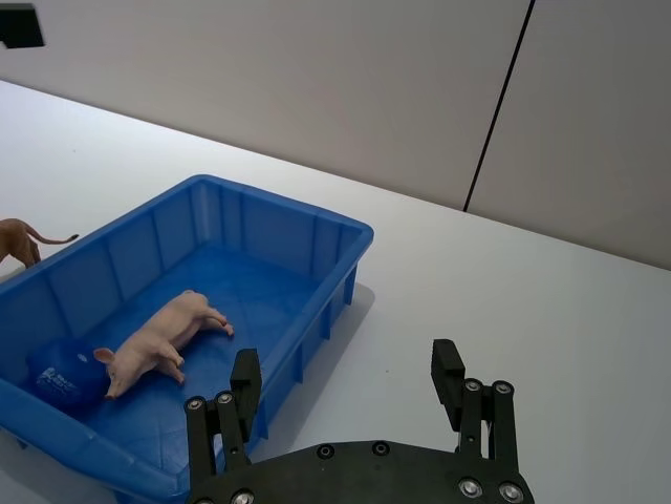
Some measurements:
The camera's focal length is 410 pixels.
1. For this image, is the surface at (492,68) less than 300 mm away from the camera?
no
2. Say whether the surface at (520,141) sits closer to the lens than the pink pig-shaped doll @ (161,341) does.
no
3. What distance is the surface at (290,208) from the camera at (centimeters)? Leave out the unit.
35.1
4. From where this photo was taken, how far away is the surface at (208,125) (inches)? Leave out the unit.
24.4
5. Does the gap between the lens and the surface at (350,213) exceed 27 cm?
yes
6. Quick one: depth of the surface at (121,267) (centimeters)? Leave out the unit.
31.9
